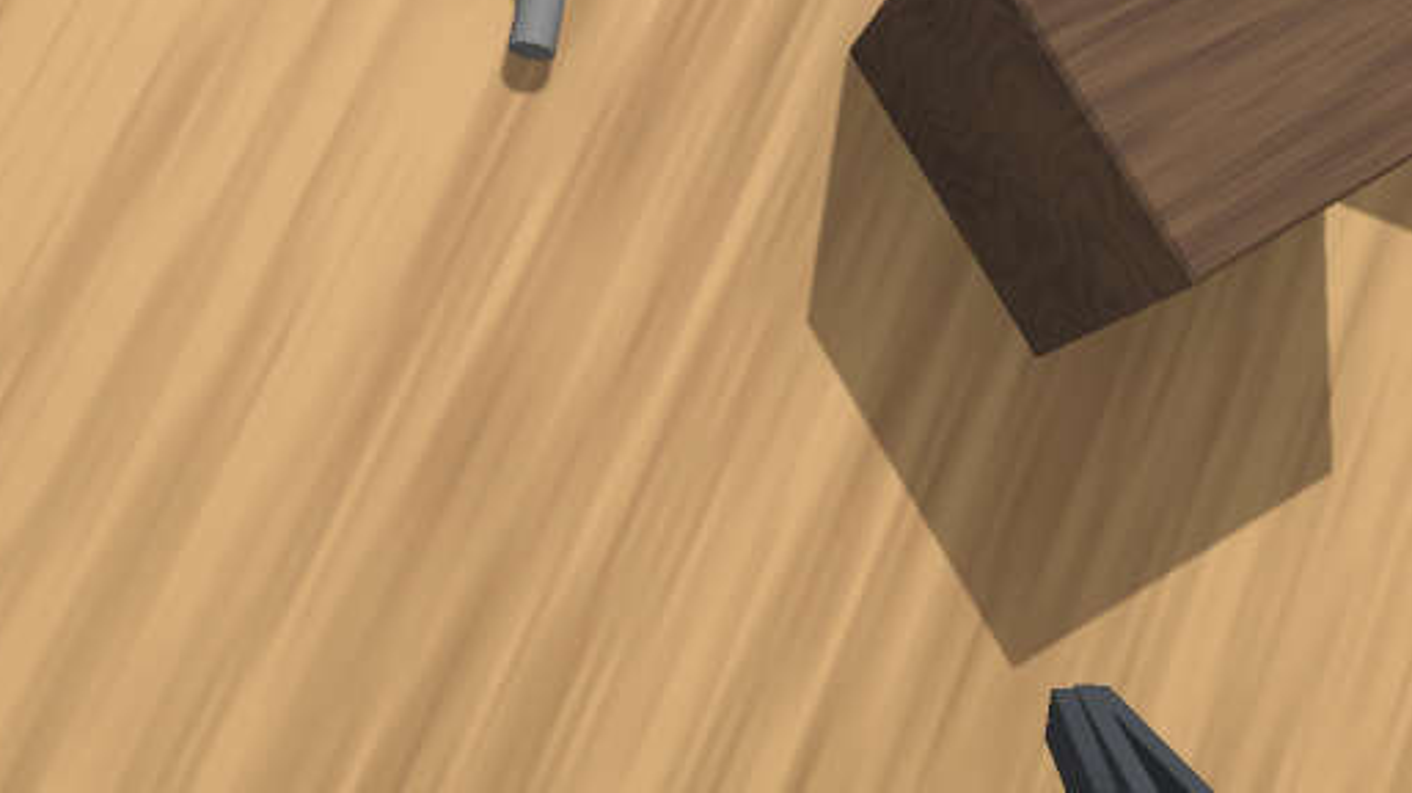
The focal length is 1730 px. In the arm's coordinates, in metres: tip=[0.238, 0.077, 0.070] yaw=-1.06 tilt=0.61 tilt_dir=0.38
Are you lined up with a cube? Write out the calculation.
Cube: pixel (1162, 50)
Going straight down, the gripper lands at: (433, 683)
Error right in the picture ≈ 0.082 m
Error up in the picture ≈ 0.072 m
Picture right, in the arm's axes = (cos(yaw), sin(yaw)) = (cos(-1.06), sin(-1.06)) = (0.489, -0.872)
Picture up, in the arm's axes = (-sin(yaw), cos(yaw)) = (0.872, 0.489)
Move = error right * picture right + error up * picture up = 0.082 * (0.489, -0.872) + 0.072 * (0.872, 0.489) = (0.103, -0.036) m
New position = tip + move = (0.238, 0.077) + (0.103, -0.036) = (0.341, 0.041) m
Length of the move = sqrt(0.103^2 + (-0.036)^2) = 0.109 m
Lined up (within 0.02 m)? 0.109 >= 0.02, so no
